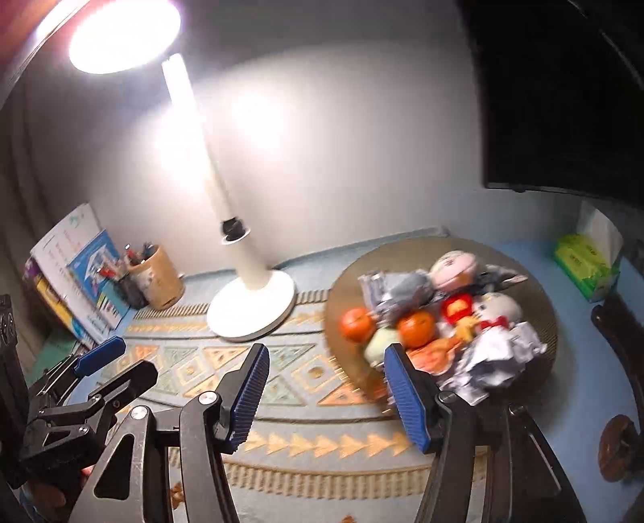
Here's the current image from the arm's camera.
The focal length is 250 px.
How much further away from here is pixel (274, 278) than pixel (296, 162)? Give it in cm. Roughly is fine. 9 cm.
Which is the more distant of pixel (449, 276) and pixel (469, 210)? Pixel (469, 210).
Say the depth of pixel (300, 124). Give it in cm. Roughly is fine. 32 cm.
Need depth of pixel (451, 101) from the camera. Give it in cm. Roughly is fine. 27 cm.
